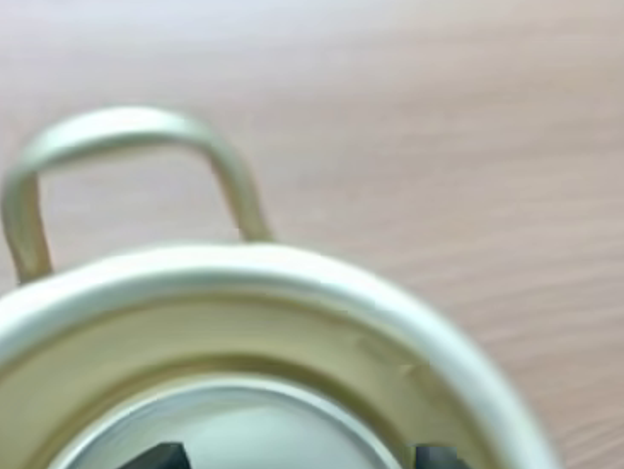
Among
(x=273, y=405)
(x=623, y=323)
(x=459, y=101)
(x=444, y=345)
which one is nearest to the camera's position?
(x=444, y=345)

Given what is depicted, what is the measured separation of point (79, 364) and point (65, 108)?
11.2 centimetres

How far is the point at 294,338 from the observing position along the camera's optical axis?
164mm

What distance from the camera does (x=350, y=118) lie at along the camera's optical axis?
252mm

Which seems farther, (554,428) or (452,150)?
(452,150)

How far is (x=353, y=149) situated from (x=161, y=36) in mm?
83

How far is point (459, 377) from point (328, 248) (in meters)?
0.090

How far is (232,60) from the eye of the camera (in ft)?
0.843

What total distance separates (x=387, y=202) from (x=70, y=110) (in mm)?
116

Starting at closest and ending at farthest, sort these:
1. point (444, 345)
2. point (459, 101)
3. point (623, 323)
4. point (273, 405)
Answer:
1. point (444, 345)
2. point (273, 405)
3. point (623, 323)
4. point (459, 101)

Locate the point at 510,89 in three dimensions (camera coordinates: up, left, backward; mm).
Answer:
(58, -80, -263)

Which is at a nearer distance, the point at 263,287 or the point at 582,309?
the point at 263,287

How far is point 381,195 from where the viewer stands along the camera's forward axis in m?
0.242

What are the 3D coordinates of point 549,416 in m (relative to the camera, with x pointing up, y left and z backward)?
(-0.063, -0.082, -0.218)

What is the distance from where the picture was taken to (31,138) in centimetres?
23.9

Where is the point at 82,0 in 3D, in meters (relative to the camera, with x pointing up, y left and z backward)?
(0.086, 0.084, -0.260)

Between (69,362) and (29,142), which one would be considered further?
(29,142)

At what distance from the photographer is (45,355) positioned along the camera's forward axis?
0.156m

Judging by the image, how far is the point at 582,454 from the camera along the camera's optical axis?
0.214 meters

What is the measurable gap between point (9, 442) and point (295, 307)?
0.081m

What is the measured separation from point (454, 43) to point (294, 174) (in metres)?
0.088

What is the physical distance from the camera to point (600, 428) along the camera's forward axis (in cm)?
21.8

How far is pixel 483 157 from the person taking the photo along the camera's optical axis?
251mm
